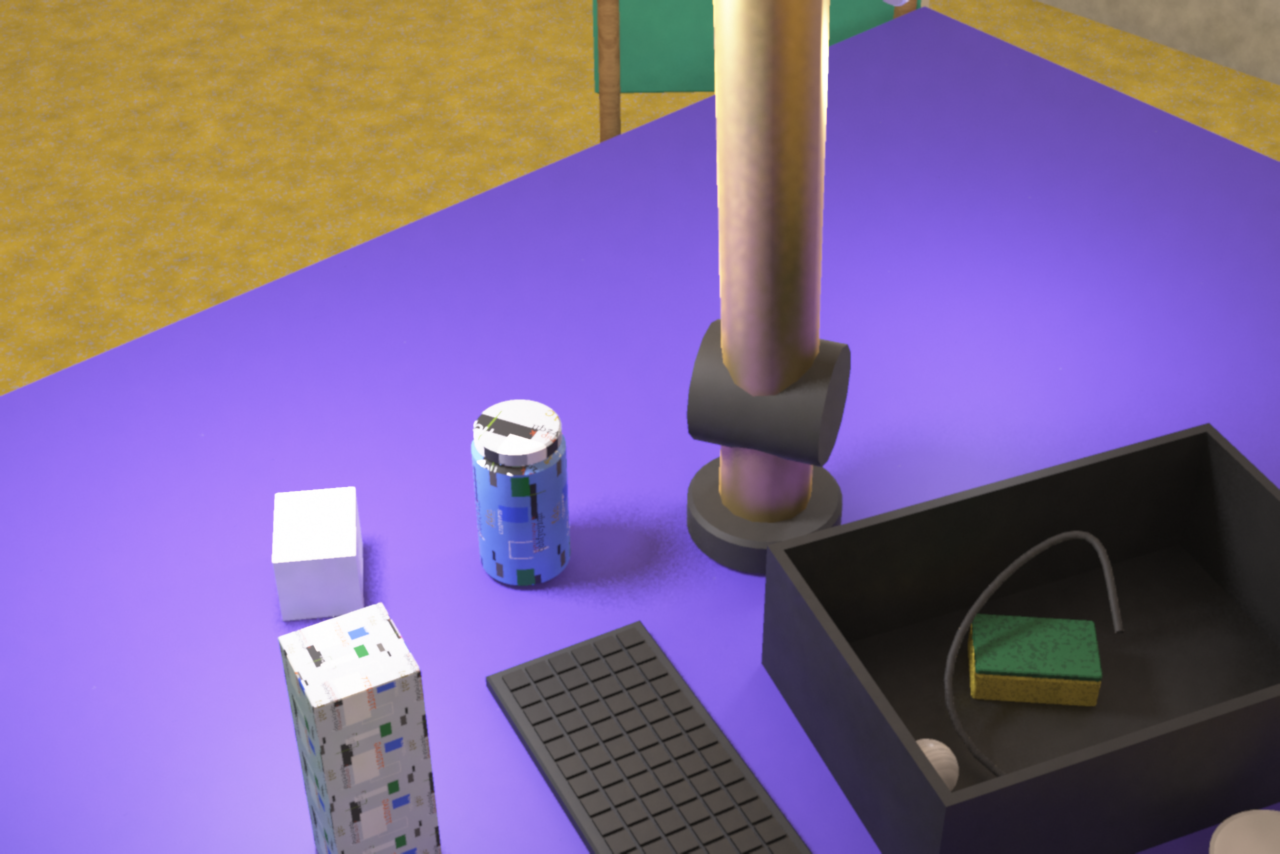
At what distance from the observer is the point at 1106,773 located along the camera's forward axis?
1165 mm

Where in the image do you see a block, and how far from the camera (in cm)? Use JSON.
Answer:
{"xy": [318, 553], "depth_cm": 138.8}

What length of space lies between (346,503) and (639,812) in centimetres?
36.1

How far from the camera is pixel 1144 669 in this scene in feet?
4.496

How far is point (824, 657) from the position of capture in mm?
1253

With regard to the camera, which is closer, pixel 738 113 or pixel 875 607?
pixel 738 113

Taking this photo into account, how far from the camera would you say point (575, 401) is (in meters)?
1.642

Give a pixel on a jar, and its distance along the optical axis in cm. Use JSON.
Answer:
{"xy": [521, 492], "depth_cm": 138.3}

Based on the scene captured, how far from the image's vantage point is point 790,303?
1.311 meters

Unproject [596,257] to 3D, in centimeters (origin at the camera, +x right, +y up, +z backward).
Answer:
(-4.4, 17.1, -183.0)

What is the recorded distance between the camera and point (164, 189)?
3461 millimetres

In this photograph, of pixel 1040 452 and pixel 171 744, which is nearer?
pixel 171 744

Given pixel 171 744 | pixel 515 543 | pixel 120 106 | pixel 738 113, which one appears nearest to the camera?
pixel 738 113

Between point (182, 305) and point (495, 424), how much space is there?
1.902 metres

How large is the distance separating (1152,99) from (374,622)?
9.742 ft

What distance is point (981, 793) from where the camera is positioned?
1126 millimetres

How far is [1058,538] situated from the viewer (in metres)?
1.363

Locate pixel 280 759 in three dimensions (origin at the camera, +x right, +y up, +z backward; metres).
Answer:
(-0.259, -0.240, -1.309)

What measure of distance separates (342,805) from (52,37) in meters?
3.234
